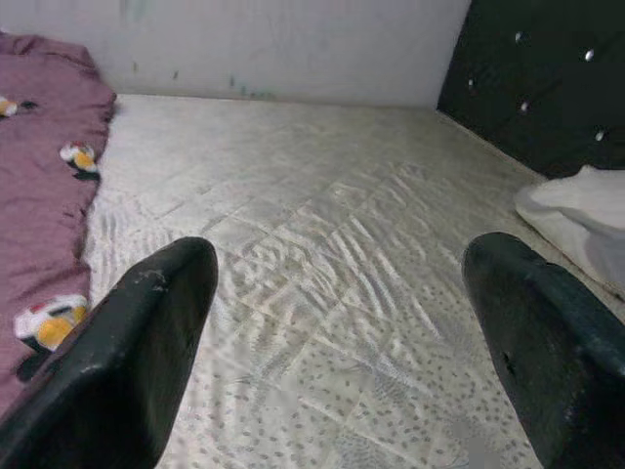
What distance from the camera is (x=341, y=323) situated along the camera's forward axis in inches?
24.03

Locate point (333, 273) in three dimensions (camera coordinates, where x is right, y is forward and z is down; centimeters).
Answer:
(3.1, 70.5, 6.9)

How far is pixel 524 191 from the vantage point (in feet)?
3.19

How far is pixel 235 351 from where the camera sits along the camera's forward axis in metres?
0.54

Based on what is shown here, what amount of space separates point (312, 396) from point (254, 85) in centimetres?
116.2

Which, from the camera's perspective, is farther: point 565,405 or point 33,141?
point 33,141

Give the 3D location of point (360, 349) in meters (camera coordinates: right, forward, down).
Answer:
(0.065, 0.577, 0.167)

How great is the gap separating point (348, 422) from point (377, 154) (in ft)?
2.76

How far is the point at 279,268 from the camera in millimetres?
693

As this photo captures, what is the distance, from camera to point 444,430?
49.3 centimetres

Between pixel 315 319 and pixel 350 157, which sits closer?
pixel 315 319

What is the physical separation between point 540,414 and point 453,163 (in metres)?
1.23

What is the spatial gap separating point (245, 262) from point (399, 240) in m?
0.32

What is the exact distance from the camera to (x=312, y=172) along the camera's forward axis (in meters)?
1.01

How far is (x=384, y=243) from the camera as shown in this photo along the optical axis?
0.80m

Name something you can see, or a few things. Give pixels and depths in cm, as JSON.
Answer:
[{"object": "blanket", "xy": [40, 196], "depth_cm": 71.9}]

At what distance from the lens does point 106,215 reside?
738 mm

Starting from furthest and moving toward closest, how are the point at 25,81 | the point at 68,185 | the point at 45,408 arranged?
the point at 25,81 > the point at 68,185 > the point at 45,408
